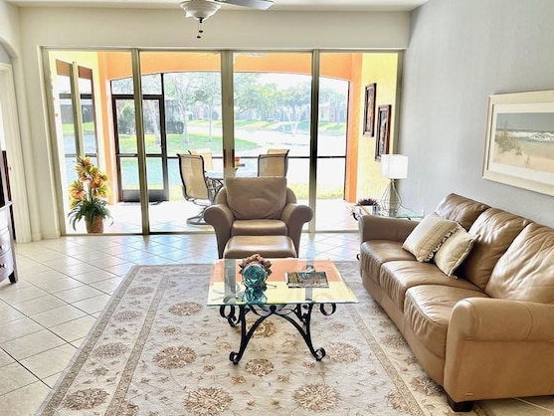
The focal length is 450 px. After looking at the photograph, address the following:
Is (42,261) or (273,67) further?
(273,67)

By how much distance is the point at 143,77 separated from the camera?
224 inches

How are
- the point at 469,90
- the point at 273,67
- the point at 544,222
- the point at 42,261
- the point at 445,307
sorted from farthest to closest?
1. the point at 273,67
2. the point at 42,261
3. the point at 469,90
4. the point at 544,222
5. the point at 445,307

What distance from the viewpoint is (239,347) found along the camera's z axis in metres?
3.05

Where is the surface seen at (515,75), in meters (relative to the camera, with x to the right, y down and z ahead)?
(1.78, -0.99, 3.45)

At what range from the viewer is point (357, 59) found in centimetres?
637

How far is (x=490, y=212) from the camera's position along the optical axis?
3374 millimetres

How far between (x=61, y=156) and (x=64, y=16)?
5.62ft

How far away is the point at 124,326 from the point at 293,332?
1252 millimetres

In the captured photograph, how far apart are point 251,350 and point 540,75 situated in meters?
2.72

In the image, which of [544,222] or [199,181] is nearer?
[544,222]

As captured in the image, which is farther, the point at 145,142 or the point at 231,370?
the point at 145,142

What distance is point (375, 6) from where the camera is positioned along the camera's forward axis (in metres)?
5.29

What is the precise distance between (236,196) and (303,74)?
80.9 inches

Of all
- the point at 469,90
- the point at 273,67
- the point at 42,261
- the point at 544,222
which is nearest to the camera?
the point at 544,222

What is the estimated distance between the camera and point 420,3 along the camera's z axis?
16.9 ft

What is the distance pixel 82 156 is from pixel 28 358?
13.0 ft

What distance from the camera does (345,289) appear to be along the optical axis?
9.95 ft

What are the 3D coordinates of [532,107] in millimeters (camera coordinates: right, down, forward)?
(1780, -695, 3216)

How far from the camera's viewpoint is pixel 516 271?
274cm

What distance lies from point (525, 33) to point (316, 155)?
9.94ft

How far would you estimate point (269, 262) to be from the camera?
10.2 ft

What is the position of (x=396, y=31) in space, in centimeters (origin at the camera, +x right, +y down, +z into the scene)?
(145, -215, 561)
